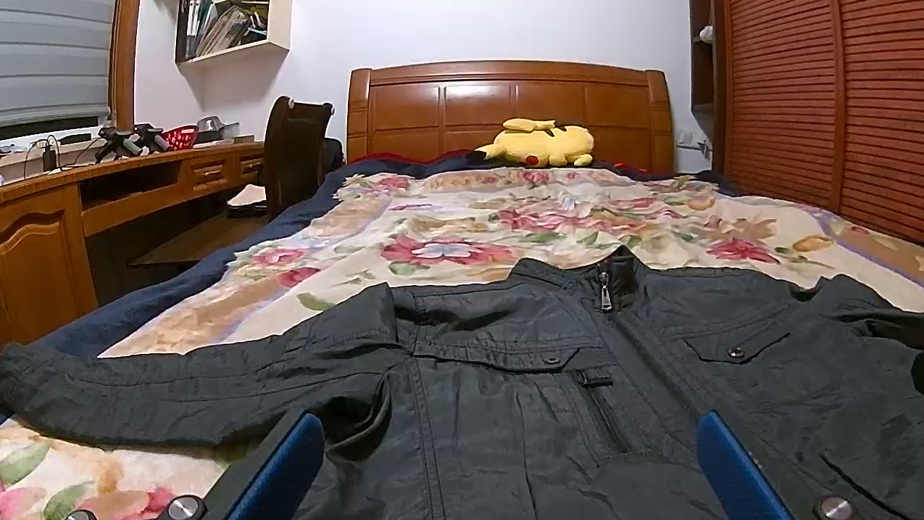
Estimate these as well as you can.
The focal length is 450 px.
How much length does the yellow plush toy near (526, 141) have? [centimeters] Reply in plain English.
Measured end to end, the yellow plush toy near (526, 141) is approximately 37.5cm.
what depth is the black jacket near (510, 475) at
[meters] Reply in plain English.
The z-distance from the camera to the black jacket near (510, 475) is 0.230m.
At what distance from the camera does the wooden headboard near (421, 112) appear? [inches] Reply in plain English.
The distance between the lens and the wooden headboard near (421, 112) is 69.3in.
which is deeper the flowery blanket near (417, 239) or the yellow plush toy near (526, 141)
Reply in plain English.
From the camera's viewpoint, the farther of the flowery blanket near (417, 239) and the yellow plush toy near (526, 141) is the yellow plush toy.
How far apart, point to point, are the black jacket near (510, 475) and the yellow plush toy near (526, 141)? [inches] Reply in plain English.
A string stretched from the black jacket near (510, 475) to the yellow plush toy near (526, 141) would measure 61.5in.
